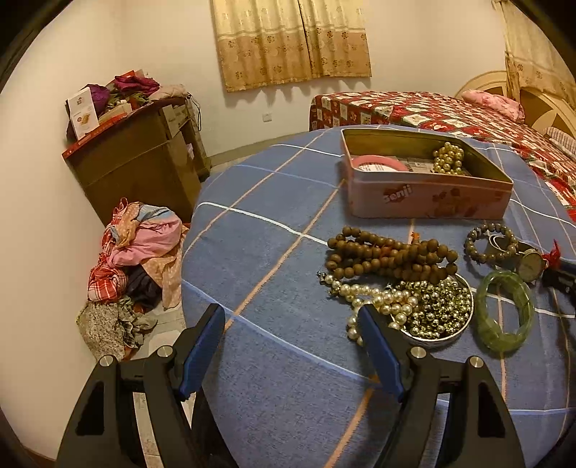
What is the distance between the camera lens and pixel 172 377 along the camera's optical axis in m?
0.060

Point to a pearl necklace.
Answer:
[374, 301]

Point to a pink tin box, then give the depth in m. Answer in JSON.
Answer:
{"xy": [428, 198], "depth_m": 0.174}

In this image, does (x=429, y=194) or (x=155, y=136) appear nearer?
(x=429, y=194)

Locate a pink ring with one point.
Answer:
(378, 164)

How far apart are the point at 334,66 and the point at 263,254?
232.4 centimetres

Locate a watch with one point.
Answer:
(531, 265)

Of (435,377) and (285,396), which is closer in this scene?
(435,377)

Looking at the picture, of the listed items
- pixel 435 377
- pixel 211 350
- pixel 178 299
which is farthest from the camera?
pixel 178 299

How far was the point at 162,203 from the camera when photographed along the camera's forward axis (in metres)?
1.011

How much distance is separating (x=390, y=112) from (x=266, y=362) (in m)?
0.848

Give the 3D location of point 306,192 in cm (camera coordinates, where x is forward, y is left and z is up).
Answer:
(24.0, -1.8, 6.1)

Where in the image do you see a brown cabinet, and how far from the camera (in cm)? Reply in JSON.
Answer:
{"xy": [137, 169], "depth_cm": 84.4}

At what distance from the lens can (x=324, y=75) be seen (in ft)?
5.318

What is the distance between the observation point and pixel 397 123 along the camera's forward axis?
60.2 cm

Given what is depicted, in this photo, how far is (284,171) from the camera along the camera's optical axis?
0.282 meters

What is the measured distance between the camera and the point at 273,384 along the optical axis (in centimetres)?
9.9

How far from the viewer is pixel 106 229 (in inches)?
32.58

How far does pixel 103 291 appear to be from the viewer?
66.6 centimetres

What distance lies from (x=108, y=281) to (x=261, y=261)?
0.930 m

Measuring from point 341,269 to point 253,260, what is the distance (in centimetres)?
6.7

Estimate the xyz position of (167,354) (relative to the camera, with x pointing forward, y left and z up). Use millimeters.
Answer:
(68, 47, -41)

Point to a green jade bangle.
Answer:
[504, 315]
